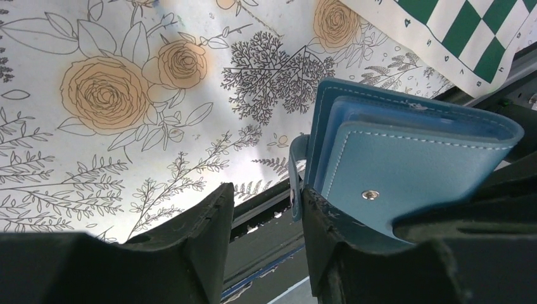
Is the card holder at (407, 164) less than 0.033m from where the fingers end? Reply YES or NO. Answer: NO.
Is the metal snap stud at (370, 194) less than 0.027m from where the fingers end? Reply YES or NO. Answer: NO.
